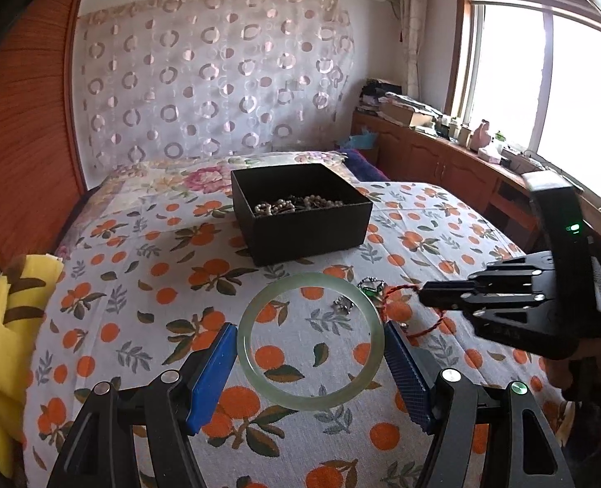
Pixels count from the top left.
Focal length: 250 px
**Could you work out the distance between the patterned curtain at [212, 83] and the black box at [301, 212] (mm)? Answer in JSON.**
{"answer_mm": 1965}

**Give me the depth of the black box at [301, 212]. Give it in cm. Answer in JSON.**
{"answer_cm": 22.7}

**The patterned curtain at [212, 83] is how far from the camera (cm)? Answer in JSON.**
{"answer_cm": 160.0}

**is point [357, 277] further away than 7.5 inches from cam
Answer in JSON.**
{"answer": true}

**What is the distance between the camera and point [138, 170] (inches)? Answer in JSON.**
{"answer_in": 43.3}

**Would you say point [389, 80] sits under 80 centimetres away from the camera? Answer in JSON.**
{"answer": false}

